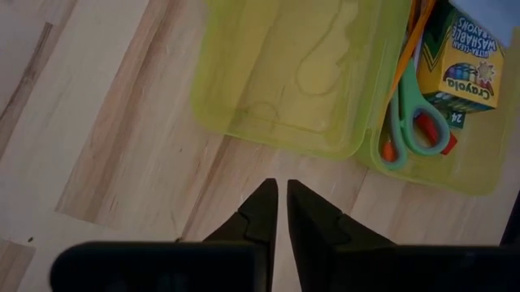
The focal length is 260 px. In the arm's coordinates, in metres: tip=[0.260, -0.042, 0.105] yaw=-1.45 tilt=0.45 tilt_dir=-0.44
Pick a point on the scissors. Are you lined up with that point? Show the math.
Scissors: pixel (410, 105)
Spot straight below the gripper: (241, 175)
Error right in the image ≈ 0.145 m
Error up in the image ≈ 0.061 m
Image right, in the arm's axes = (cos(yaw), sin(yaw)) = (cos(-1.45), sin(-1.45)) = (0.121, -0.993)
Image up, in the arm's axes = (-sin(yaw), cos(yaw)) = (0.993, 0.121)
Move = error right × image right + error up × image up = 0.145 × (0.121, -0.993) + 0.061 × (0.993, 0.121) = (0.078, -0.137) m
Goal = tip + move = (0.260, -0.042) + (0.078, -0.137) = (0.338, -0.179) m
Distance to move = √(0.078² + (-0.137)²) = 0.158 m
Lined up (within 0.02 m)? 0.158 ≥ 0.02, so no
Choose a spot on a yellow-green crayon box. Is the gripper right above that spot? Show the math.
Yellow-green crayon box: pixel (461, 61)
Spot straight below the gripper: (241, 175)
Error right in the image ≈ 0.193 m
Error up in the image ≈ 0.102 m
Image right, in the arm's axes = (cos(yaw), sin(yaw)) = (cos(-1.45), sin(-1.45)) = (0.121, -0.993)
Image up, in the arm's axes = (-sin(yaw), cos(yaw)) = (0.993, 0.121)
Move = error right × image right + error up × image up = 0.193 × (0.121, -0.993) + 0.102 × (0.993, 0.121) = (0.125, -0.179) m
Goal = tip + move = (0.260, -0.042) + (0.125, -0.179) = (0.385, -0.221) m
Distance to move = √(0.125² + (-0.179)²) = 0.218 m
Lined up (within 0.02 m)? 0.218 ≥ 0.02, so no
